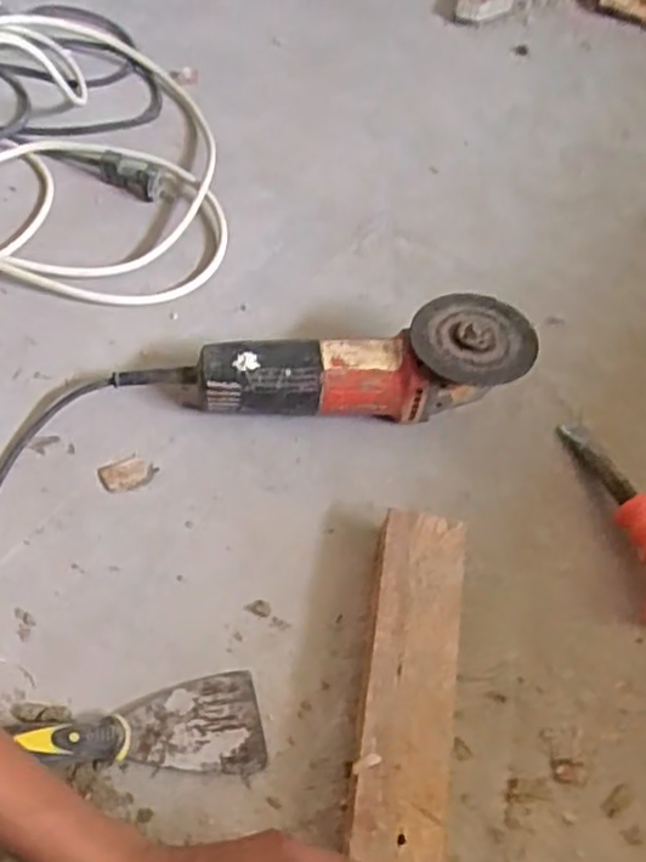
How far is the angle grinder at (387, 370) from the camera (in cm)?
66.6
